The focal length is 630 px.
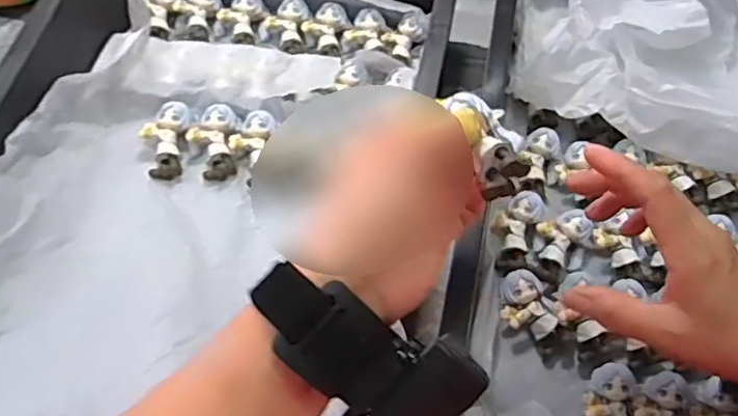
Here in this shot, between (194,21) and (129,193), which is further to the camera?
(194,21)

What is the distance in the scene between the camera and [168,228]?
501mm

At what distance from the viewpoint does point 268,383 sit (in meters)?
0.240

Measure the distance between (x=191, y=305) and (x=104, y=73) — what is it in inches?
8.75

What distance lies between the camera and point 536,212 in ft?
1.520

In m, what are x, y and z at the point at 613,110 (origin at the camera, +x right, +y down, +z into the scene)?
(0.190, -0.076, 0.469)

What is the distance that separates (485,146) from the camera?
0.973ft

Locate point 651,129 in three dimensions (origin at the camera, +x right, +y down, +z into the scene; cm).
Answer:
(22.1, -6.2, 46.6)

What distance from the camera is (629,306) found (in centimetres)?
31.2

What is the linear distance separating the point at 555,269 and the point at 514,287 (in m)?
0.037

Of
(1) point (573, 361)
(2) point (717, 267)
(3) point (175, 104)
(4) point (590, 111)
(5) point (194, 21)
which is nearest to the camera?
(2) point (717, 267)

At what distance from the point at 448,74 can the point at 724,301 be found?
35.1cm

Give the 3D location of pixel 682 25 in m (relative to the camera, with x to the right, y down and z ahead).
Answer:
(0.245, -0.143, 0.465)

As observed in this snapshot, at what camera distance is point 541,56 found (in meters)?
0.476

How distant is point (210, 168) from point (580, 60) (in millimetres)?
309

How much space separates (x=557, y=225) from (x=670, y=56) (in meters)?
0.185

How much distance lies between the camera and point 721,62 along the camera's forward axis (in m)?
0.481

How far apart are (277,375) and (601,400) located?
256mm

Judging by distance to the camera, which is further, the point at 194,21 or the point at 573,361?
the point at 194,21

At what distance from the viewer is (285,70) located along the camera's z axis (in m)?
0.547

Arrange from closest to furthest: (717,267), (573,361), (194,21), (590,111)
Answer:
1. (717,267)
2. (573,361)
3. (590,111)
4. (194,21)

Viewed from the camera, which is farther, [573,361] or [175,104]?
[175,104]

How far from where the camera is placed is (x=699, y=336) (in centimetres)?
29.6
